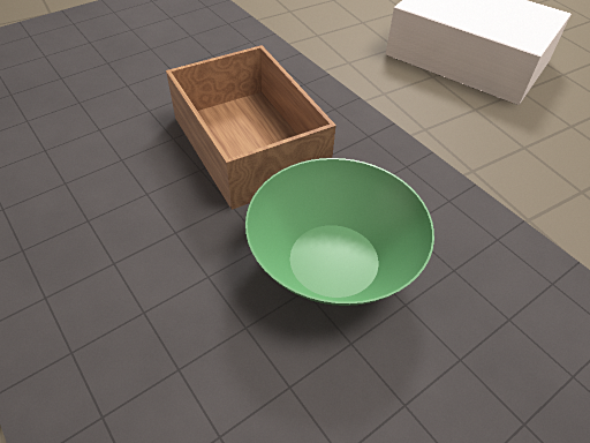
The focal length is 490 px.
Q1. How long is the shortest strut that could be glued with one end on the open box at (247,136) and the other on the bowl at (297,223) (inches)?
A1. 0.7

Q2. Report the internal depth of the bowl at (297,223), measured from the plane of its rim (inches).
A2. 1.5

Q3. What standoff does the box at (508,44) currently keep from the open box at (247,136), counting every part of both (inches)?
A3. 5.4

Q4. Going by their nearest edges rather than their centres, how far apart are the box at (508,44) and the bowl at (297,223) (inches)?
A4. 7.5

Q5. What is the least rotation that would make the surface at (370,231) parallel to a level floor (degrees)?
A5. 49

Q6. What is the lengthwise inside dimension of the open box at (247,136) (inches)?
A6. 4.3

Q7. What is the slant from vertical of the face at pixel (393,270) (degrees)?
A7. 38

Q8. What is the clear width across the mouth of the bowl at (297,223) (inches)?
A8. 4.3

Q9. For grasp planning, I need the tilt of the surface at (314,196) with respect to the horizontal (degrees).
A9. 53

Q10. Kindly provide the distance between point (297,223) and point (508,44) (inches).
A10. 9.7

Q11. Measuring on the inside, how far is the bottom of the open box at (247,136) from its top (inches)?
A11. 1.7

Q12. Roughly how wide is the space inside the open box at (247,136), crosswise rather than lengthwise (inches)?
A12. 3.0

